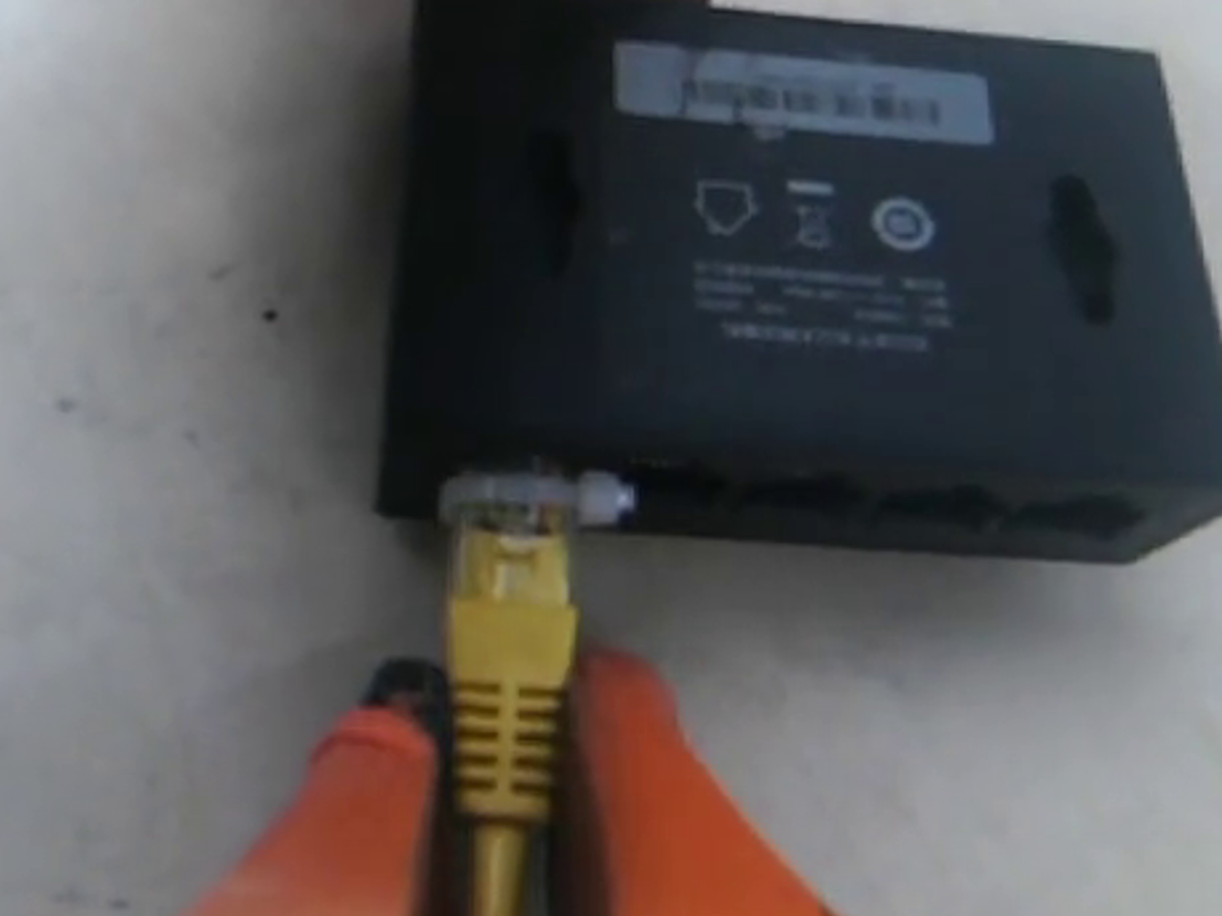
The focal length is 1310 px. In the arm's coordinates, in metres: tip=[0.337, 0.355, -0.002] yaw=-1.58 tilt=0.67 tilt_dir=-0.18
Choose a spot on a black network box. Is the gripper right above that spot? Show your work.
Black network box: pixel (842, 283)
Going straight down, the gripper lands at: (509, 747)
Gap right in the picture ≈ 0.029 m
Gap up in the picture ≈ 0.042 m
Picture right, in the arm's axes = (cos(yaw), sin(yaw)) = (cos(-1.58), sin(-1.58)) = (-0.009, -1.000)
Picture up, in the arm's axes = (-sin(yaw), cos(yaw)) = (1.000, -0.009)
Move = gap right · picture right + gap up · picture up = 0.029 · (-0.009, -1.000) + 0.042 · (1.000, -0.009) = (0.042, -0.029) m
Target = tip + move = (0.337, 0.355) + (0.042, -0.029) = (0.379, 0.326) m
Distance to move = √(0.042² + (-0.029)²) = 0.051 m
Lined up (within 0.02 m)? 0.051 ≥ 0.02, so no
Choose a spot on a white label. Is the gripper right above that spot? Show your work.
White label: pixel (887, 102)
Going straight down, the gripper lands at: (509, 747)
Gap right in the picture ≈ 0.034 m
Gap up in the picture ≈ 0.063 m
Picture right, in the arm's axes = (cos(yaw), sin(yaw)) = (cos(-1.58), sin(-1.58)) = (-0.009, -1.000)
Picture up, in the arm's axes = (-sin(yaw), cos(yaw)) = (1.000, -0.009)
Move = gap right · picture right + gap up · picture up = 0.034 · (-0.009, -1.000) + 0.063 · (1.000, -0.009) = (0.063, -0.035) m
Target = tip + move = (0.337, 0.355) + (0.063, -0.035) = (0.400, 0.320) m
Distance to move = √(0.063² + (-0.035)²) = 0.072 m
Lined up (within 0.02 m)? 0.072 ≥ 0.02, so no
